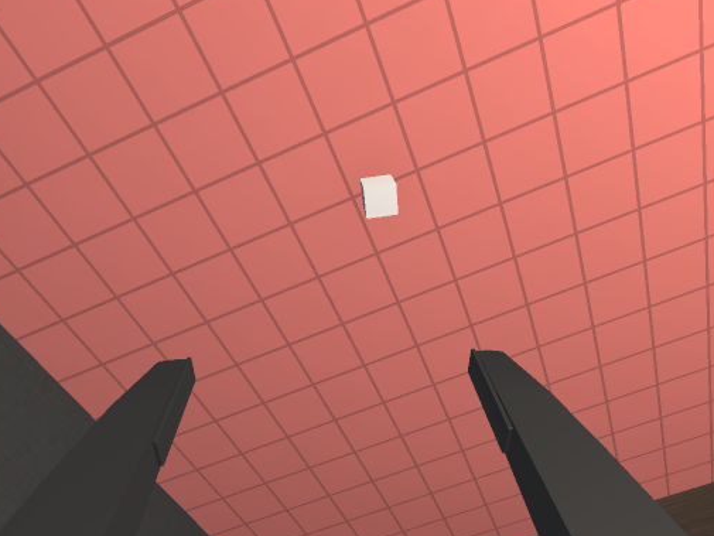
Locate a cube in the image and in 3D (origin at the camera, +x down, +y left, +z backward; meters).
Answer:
(379, 195), at (-0.058, -0.018, -0.352)

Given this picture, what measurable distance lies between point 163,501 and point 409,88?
74.0cm

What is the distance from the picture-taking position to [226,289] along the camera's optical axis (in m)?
0.408

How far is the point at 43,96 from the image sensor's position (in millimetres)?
316

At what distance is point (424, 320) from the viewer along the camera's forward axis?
1.468 ft

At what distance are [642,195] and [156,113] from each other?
421 millimetres

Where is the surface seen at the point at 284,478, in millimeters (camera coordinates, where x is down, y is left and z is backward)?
(256, 89, -541)

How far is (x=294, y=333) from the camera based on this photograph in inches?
17.30

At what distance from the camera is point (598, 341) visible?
1.585 feet

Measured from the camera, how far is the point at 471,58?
0.334 metres

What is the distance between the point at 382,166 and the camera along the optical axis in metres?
0.367

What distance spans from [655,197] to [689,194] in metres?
0.032

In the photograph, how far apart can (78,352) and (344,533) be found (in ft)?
1.366

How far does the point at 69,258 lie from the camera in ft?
1.241

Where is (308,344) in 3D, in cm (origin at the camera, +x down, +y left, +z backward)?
(7.7, 4.9, -44.8)
